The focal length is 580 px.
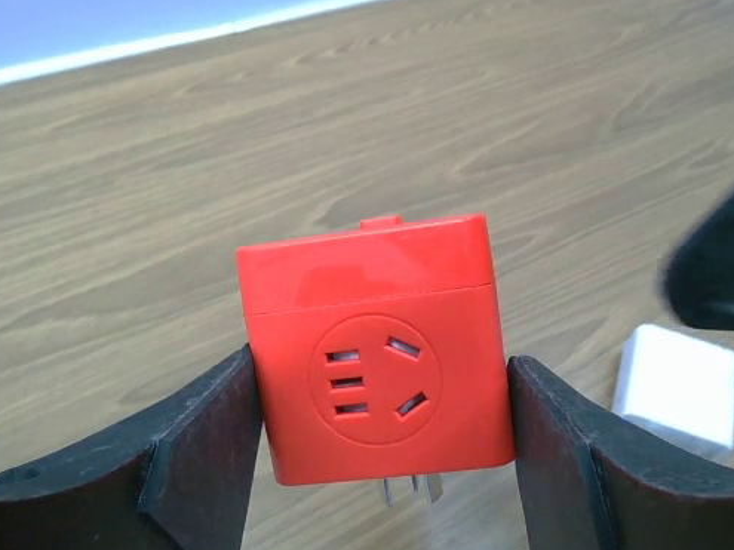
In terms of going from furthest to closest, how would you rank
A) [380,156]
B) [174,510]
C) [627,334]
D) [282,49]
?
[282,49] → [380,156] → [627,334] → [174,510]

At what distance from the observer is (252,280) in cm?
13.3

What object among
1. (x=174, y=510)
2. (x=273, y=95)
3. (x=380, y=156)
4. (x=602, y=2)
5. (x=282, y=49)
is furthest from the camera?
(x=602, y=2)

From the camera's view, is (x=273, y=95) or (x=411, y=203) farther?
(x=273, y=95)

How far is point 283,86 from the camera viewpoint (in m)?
0.469

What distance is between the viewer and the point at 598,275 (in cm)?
35.3

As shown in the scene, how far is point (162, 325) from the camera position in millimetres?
334

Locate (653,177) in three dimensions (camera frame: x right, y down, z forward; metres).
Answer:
(0.207, -0.071, 0.406)

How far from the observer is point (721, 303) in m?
0.084

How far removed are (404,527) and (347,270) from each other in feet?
0.596

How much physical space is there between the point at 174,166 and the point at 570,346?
288mm

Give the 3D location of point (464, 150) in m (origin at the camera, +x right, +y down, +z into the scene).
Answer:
(0.072, -0.090, 0.423)

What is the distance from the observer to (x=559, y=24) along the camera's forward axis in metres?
0.528

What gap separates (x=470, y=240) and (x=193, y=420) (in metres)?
0.066

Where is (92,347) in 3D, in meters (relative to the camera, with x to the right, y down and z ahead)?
(-0.149, 0.040, 0.326)

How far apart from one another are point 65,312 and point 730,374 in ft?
1.180

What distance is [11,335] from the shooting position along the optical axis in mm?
331

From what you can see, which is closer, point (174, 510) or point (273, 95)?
point (174, 510)

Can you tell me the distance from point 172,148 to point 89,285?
12.2 centimetres

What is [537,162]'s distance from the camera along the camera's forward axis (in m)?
0.415

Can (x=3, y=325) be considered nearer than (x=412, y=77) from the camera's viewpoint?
Yes

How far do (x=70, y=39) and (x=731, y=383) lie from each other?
53.0 centimetres

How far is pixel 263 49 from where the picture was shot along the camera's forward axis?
1.637 ft
